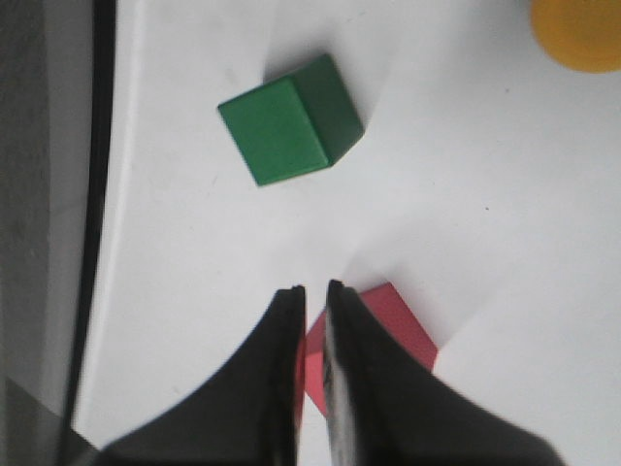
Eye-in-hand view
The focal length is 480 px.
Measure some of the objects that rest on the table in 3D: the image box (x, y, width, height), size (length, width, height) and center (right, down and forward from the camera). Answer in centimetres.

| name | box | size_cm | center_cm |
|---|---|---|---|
| green block | [218, 55, 146, 130] | [4.7, 4.4, 4.9] | [-0.5, -5.8, 23.7] |

